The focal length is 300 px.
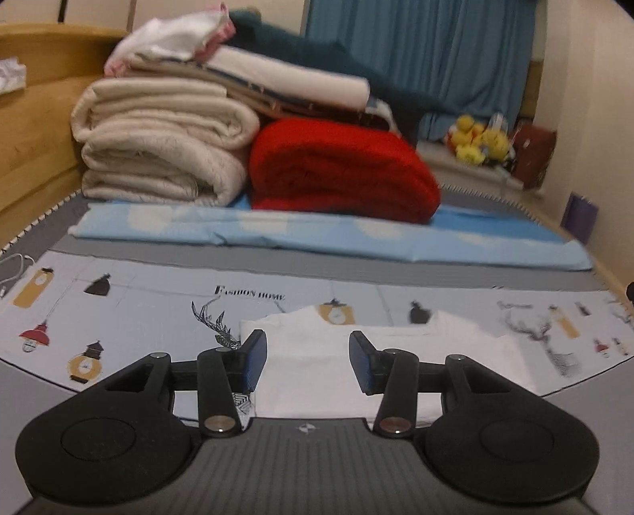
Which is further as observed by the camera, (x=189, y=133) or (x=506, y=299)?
(x=189, y=133)

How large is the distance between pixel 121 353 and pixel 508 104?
256.6 centimetres

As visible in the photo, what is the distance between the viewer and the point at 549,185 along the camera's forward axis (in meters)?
1.323

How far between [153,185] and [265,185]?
1.087 ft

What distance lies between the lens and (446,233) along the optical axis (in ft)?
2.753

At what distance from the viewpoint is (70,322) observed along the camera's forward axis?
371mm

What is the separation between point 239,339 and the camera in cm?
43.4

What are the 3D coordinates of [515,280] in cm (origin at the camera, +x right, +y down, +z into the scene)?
(56.8, 6.1, 71.1)

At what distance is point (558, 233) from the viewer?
3.575 ft

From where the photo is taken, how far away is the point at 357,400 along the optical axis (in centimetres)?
37.0

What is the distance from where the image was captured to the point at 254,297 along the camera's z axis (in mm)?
521

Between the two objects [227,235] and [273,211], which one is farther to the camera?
[273,211]

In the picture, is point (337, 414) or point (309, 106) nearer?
point (337, 414)

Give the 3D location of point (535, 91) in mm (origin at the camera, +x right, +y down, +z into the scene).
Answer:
(1653, -1269, 1522)

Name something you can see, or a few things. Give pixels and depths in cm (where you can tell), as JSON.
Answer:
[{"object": "blue curtain", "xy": [418, 57], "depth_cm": 160.6}, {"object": "white cable", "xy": [11, 267]}, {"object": "white garment", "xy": [317, 365], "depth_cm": 41.5}, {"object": "light blue sheet", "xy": [317, 234], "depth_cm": 72.3}, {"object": "folded red blanket", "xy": [341, 169], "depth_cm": 77.6}, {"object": "printed bedspread", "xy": [117, 313], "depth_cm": 42.1}]

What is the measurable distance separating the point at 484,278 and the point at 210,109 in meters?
0.869

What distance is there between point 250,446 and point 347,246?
66.1 centimetres

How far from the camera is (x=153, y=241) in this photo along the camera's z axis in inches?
24.46
